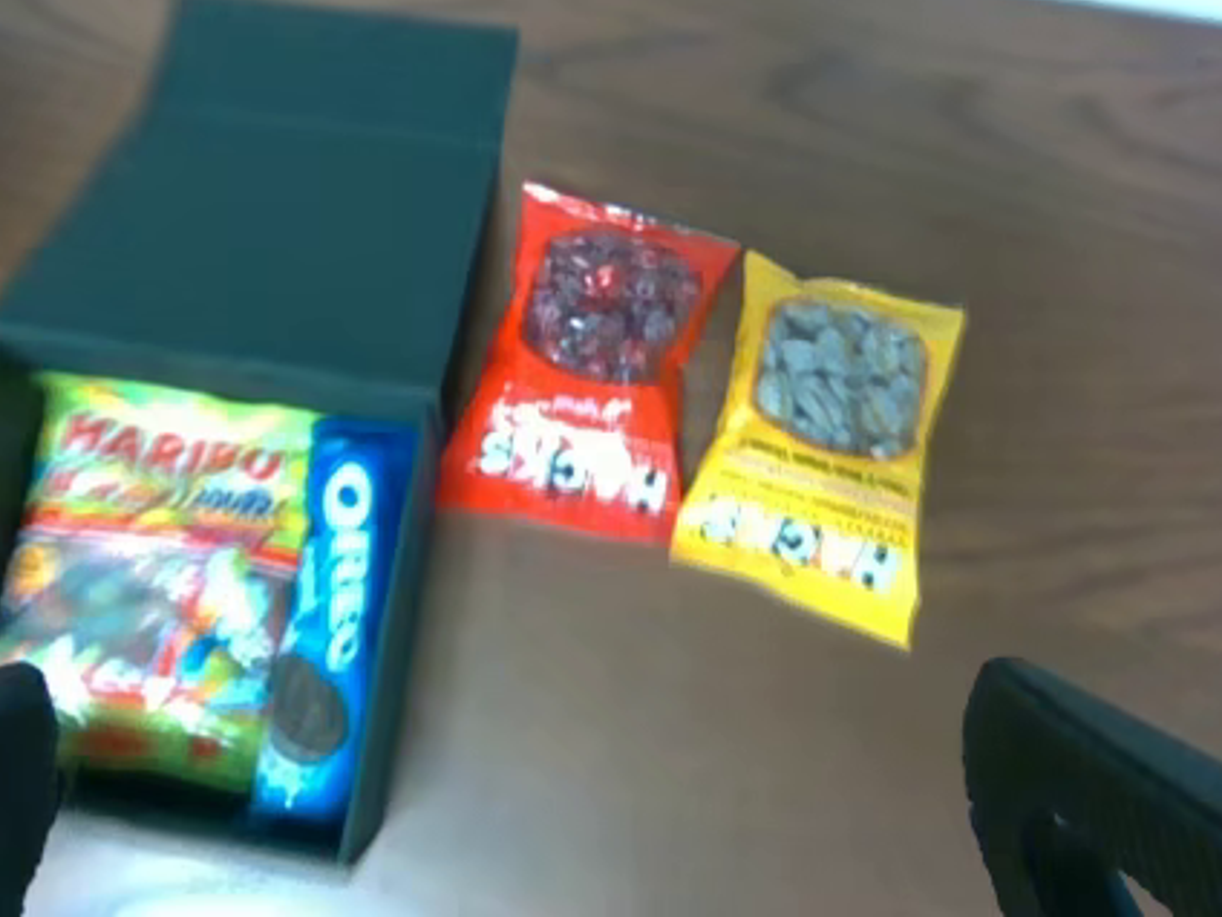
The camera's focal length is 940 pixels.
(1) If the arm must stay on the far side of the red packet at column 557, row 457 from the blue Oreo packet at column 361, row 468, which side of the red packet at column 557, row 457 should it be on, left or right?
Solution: right
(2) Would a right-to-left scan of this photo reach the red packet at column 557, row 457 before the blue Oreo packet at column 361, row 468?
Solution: yes
